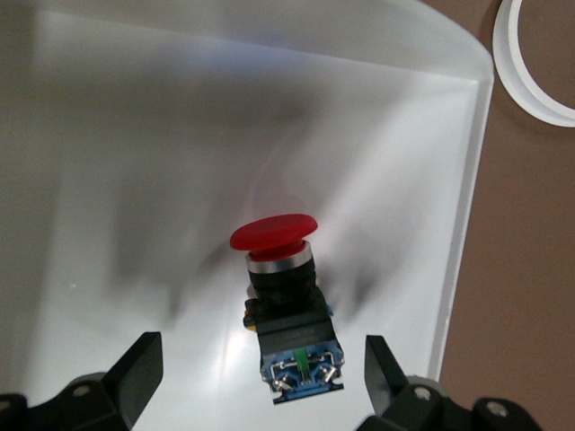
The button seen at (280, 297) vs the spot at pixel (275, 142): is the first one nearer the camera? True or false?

true

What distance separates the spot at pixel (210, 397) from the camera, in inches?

7.0in

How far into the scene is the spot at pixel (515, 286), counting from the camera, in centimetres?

32.6cm

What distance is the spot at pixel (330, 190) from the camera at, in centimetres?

17.2cm

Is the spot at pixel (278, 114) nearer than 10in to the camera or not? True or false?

true

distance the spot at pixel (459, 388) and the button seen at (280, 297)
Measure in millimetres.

283mm

